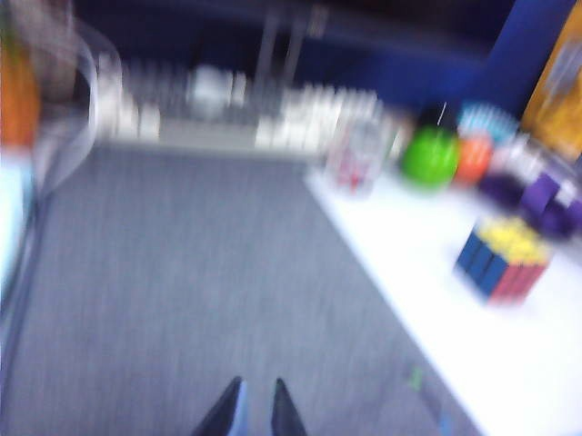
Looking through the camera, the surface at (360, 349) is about 0.309 m away.
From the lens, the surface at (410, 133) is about 0.765 m away.
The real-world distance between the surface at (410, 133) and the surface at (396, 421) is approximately 0.599 m.
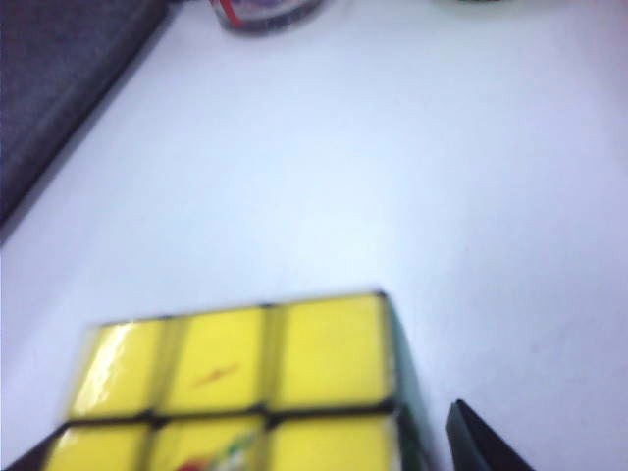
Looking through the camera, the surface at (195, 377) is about 0.072 m away.
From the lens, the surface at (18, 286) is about 0.174 m away.
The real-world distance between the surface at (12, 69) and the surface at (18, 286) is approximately 0.154 m.
